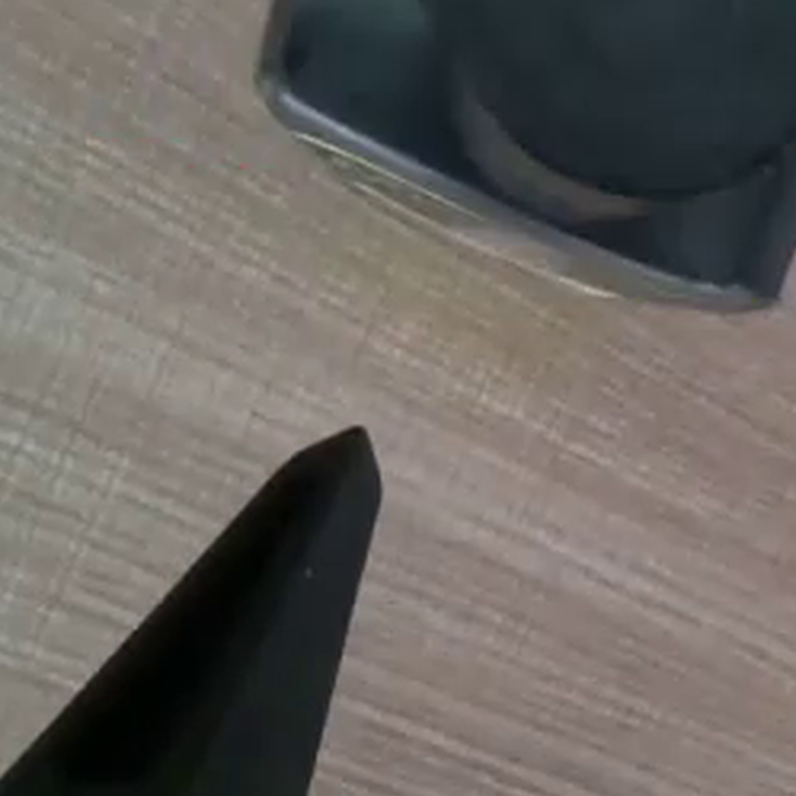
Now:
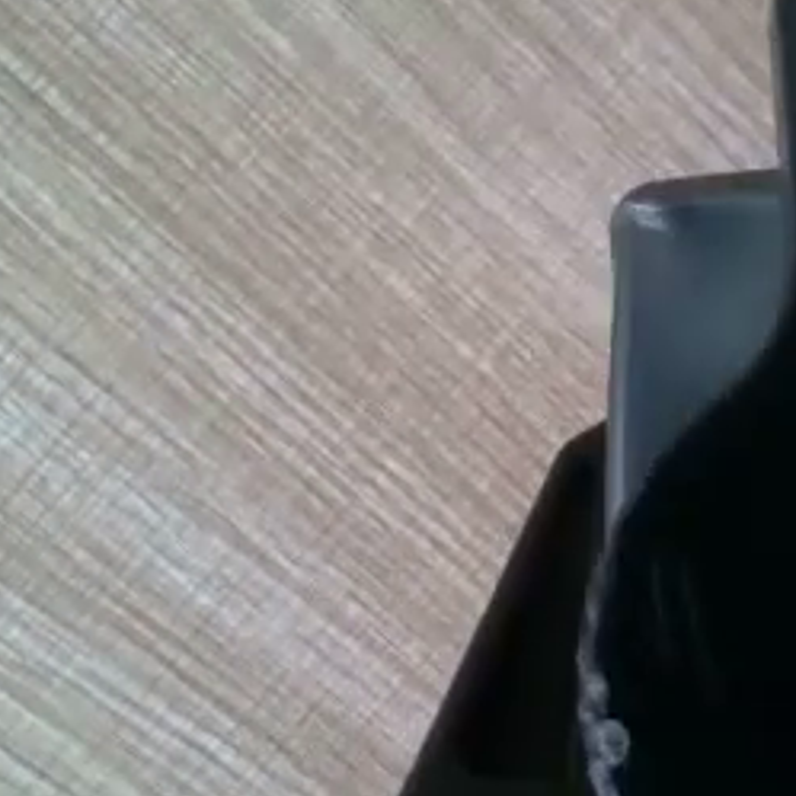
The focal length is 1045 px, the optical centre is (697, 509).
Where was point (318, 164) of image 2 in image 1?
out of view
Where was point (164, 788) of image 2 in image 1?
out of view
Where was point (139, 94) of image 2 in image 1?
out of view
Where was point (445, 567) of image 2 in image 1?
[180, 229]
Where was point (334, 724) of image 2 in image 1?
[122, 396]
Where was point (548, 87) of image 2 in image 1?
out of view
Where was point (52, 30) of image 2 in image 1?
out of view
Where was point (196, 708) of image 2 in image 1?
out of view
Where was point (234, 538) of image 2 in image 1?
out of view
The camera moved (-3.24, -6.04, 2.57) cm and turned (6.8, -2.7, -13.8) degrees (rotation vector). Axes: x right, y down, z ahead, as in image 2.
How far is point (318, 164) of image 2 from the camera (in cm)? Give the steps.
Same point in image 1: out of view, so can't triangulate
Depth by eye ≈ 16.6 cm
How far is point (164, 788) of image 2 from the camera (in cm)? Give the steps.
Same point in image 1: out of view, so can't triangulate
Depth by eye ≈ 17.8 cm
